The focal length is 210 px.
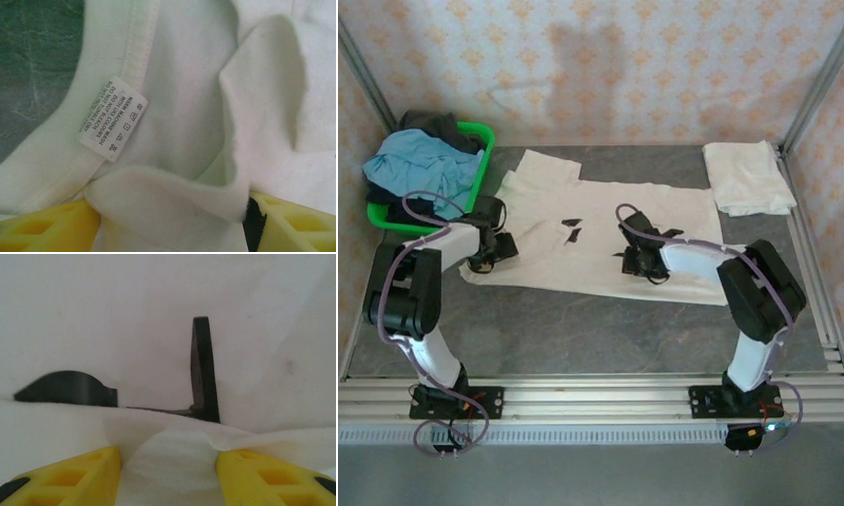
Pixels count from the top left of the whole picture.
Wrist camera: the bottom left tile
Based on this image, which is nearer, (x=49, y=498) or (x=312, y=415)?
(x=49, y=498)

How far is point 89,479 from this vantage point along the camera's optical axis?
63mm

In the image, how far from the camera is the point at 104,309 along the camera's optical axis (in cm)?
9.2

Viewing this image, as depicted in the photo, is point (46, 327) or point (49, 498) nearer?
point (49, 498)

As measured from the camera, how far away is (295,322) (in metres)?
0.084

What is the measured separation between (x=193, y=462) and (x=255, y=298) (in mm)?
74

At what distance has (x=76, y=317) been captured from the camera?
0.093 metres

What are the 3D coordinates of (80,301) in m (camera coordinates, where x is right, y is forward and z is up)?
(-0.041, 0.093, 0.035)

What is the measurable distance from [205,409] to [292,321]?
52 mm

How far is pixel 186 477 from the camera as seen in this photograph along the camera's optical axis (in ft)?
0.298

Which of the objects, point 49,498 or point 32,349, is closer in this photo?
point 49,498

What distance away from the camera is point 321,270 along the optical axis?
0.269 ft

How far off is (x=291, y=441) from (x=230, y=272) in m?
0.075

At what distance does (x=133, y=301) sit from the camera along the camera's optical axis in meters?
0.090

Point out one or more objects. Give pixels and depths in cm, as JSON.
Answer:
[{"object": "t-shirt", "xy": [168, 458], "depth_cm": 8.9}, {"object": "black graphic", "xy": [202, 367], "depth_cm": 8.4}]

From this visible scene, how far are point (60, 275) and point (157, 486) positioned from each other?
10.6 cm

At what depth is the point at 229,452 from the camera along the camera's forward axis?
0.271 feet

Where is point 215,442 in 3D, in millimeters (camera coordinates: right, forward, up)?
(18, 83, -26)
